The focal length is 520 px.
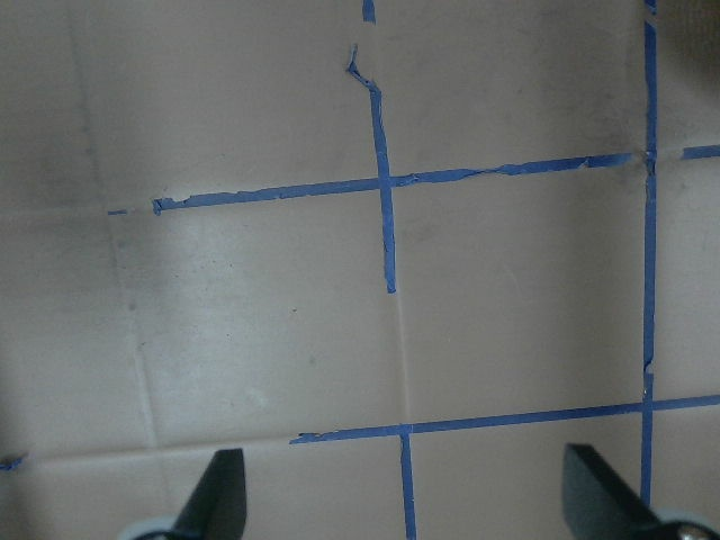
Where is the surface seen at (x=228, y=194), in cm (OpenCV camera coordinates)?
(-12.3, -6.4, 46.3)

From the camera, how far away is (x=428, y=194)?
465 mm

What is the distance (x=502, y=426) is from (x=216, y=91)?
409 millimetres

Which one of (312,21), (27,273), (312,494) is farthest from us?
(312,494)

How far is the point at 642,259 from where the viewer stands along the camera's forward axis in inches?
18.84

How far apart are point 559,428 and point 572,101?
0.308 m

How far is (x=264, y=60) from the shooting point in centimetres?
44.2

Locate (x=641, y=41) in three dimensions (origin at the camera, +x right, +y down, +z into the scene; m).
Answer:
(0.235, -0.193, 0.442)

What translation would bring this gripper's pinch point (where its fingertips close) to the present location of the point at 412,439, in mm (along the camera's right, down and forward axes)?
(34, 110, 352)

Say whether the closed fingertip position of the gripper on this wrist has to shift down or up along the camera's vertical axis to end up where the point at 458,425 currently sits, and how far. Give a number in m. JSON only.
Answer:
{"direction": "down", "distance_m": 0.096}

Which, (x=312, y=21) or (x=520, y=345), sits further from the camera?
(x=520, y=345)

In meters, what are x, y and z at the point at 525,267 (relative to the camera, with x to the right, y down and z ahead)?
(0.147, 0.001, 0.479)

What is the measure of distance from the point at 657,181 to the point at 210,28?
0.412 meters

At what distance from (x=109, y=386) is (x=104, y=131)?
0.238 m

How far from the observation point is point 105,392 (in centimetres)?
49.9

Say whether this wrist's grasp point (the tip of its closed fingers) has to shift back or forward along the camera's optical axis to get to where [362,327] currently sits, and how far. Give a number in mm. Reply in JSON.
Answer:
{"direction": "forward", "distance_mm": 329}

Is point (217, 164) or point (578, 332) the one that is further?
point (578, 332)

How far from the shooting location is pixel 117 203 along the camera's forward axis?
46.4 centimetres

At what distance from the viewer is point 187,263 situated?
1.560ft

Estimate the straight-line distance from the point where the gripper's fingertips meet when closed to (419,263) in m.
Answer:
0.326

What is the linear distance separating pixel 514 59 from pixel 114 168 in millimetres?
361

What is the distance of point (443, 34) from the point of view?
0.439 metres

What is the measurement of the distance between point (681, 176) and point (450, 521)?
399 mm

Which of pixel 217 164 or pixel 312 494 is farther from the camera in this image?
pixel 312 494

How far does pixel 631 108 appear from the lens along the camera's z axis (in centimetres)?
45.3

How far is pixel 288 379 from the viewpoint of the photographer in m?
0.498

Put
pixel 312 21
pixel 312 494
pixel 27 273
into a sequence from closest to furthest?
pixel 312 21
pixel 27 273
pixel 312 494
